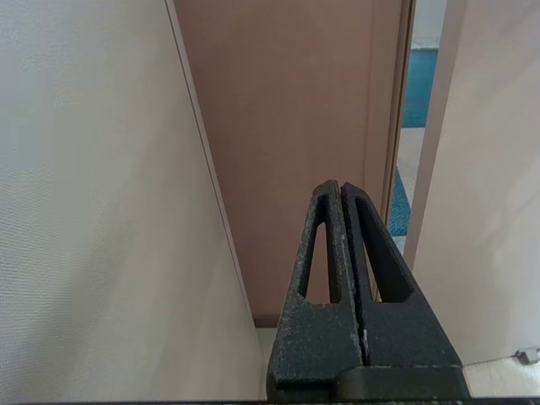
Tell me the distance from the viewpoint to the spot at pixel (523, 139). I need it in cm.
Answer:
48.4
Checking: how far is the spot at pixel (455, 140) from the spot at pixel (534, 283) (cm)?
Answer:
41.7
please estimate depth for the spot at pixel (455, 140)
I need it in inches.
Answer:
19.2
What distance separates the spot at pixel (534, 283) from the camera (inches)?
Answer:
26.7
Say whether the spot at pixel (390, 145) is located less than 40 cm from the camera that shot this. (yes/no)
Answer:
no
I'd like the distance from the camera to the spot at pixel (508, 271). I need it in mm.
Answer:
654
